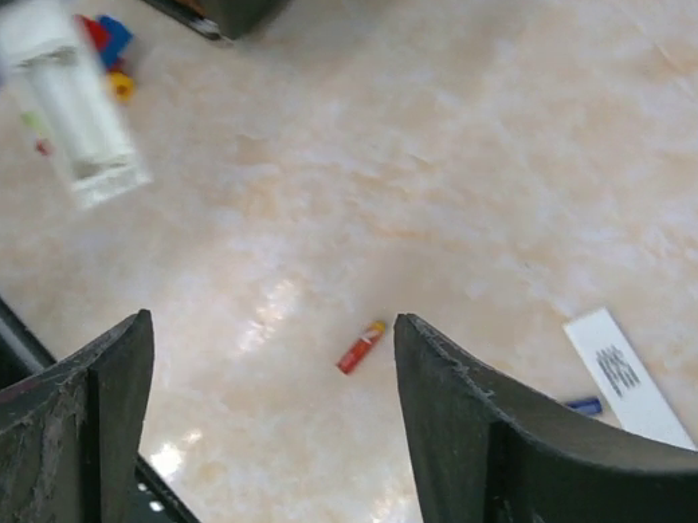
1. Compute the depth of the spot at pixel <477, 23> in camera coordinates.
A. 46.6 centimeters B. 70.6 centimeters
A
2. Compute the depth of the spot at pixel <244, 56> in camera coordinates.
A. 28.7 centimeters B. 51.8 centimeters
B
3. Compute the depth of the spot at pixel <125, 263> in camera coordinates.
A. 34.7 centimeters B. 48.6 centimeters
B
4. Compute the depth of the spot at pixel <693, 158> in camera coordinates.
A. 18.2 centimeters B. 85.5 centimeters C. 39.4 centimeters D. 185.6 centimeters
C
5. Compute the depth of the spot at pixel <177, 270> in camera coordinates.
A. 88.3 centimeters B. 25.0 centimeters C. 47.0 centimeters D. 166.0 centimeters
C
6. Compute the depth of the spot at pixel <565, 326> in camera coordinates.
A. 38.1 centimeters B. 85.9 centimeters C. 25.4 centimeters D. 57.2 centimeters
A
